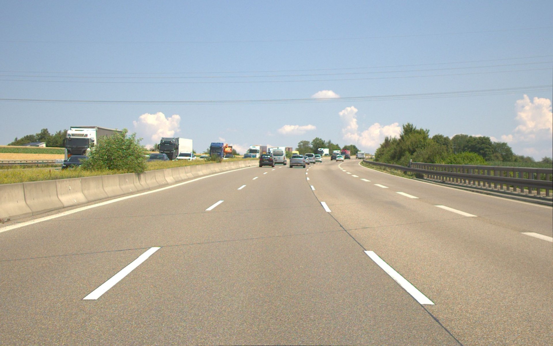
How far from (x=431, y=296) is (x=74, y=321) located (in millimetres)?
4096

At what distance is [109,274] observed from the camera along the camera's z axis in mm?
12794

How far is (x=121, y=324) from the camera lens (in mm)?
8959

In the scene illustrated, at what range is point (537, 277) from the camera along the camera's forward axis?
12.9m

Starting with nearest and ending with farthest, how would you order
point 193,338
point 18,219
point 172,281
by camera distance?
point 193,338
point 172,281
point 18,219

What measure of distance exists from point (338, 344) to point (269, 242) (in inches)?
388

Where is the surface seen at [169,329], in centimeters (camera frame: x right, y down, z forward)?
(-94, 141, 879)

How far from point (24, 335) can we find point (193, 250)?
25.9 feet

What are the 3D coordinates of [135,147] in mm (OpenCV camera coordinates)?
(-6174, -955, 43752)

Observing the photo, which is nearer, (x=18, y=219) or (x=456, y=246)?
(x=456, y=246)

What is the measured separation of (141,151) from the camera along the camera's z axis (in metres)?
43.6

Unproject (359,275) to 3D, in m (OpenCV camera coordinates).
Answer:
(1.12, 1.39, 13.06)

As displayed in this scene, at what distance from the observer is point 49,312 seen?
9679 mm

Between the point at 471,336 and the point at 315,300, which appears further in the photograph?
the point at 315,300

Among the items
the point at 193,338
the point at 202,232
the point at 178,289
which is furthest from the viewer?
the point at 202,232

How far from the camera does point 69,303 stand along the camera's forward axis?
10.2 meters

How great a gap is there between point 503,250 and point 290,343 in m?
9.34

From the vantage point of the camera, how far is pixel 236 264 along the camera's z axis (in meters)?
14.1

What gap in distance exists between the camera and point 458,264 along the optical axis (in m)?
14.4

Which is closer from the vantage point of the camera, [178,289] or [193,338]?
[193,338]

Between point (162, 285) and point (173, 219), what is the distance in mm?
12553

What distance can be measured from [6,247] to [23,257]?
159cm

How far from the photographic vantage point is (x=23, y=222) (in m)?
22.1
